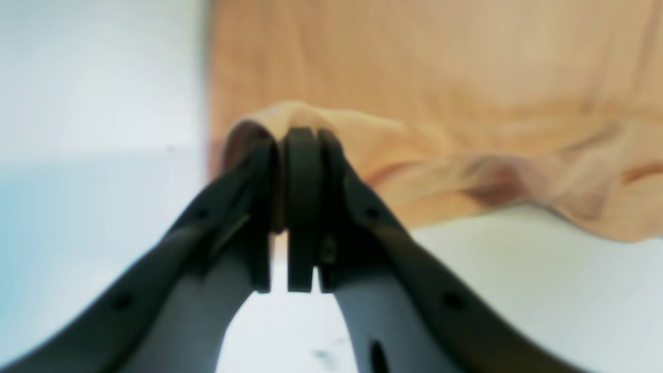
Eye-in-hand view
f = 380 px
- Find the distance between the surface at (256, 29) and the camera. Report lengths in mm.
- 180 millimetres
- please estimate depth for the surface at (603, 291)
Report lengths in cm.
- 28.3 centimetres
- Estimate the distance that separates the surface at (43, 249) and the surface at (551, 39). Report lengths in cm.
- 31.1 centimetres
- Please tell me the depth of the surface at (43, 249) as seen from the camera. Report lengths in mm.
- 138 millimetres
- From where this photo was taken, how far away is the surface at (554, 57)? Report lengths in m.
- 0.265 metres
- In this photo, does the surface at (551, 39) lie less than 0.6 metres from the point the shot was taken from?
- Yes
